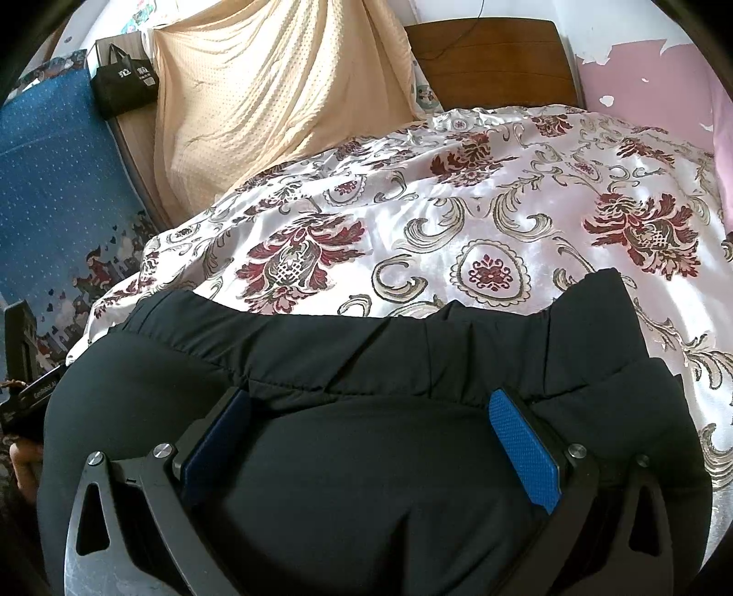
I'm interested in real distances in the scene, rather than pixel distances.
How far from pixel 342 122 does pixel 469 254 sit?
2.857 ft

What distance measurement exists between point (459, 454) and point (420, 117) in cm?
125.3

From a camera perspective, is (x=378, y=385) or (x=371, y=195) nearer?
(x=378, y=385)

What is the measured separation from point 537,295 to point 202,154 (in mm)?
1120

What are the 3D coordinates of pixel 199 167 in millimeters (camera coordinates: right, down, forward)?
(-623, -527, 813)

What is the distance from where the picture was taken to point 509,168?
327 mm

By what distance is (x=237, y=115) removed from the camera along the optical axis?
2.588 feet

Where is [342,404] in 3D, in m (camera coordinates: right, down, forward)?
(-0.011, 0.043, 0.124)

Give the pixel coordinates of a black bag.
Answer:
(124, 87)

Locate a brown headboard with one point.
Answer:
(495,60)

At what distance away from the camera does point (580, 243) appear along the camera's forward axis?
0.645 feet

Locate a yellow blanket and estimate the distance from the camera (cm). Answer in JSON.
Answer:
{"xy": [275, 101], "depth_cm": 77.4}

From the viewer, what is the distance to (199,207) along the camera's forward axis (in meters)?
0.904

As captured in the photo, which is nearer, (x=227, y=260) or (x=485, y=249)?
(x=485, y=249)

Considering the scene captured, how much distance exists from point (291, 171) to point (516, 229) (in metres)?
0.619

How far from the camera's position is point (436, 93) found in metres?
0.930

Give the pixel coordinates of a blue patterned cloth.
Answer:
(55, 193)

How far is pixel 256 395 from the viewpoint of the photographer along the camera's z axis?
0.417 feet

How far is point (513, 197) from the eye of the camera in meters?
0.268

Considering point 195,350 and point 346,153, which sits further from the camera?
point 346,153

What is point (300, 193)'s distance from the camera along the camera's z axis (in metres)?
0.464
